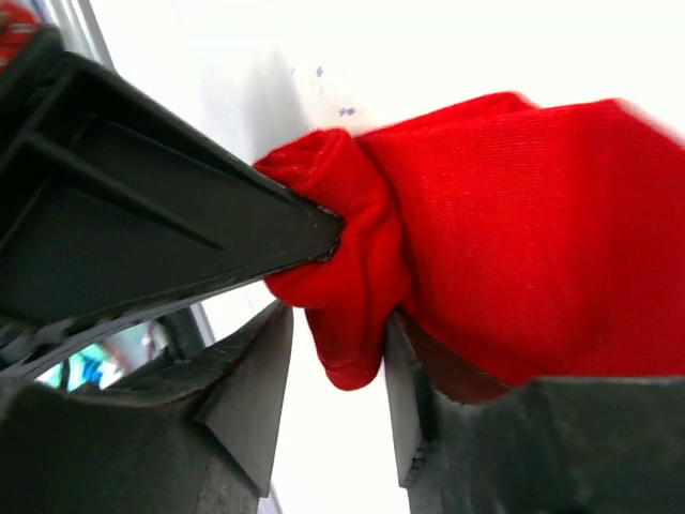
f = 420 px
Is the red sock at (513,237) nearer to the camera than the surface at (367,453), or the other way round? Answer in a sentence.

The nearer one is the red sock at (513,237).

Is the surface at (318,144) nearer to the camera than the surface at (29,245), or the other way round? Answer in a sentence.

The nearer one is the surface at (29,245).

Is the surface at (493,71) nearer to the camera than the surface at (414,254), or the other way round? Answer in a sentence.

The nearer one is the surface at (493,71).

